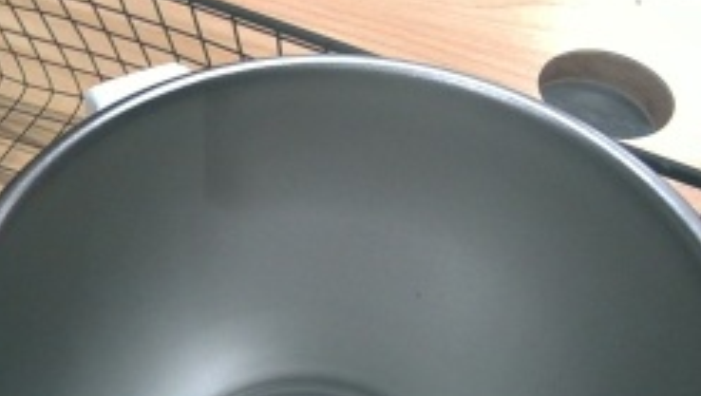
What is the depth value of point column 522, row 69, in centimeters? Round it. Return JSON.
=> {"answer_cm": 27}
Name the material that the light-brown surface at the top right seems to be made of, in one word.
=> Wood
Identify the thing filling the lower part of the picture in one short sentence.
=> It is a large, round, grey bowl-like object with a shiny rim.
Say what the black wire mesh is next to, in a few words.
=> A large grey bowl-like object.
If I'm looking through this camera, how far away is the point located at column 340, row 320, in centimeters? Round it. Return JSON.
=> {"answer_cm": 11}
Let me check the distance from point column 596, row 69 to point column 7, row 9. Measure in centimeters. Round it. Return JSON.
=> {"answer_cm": 27}
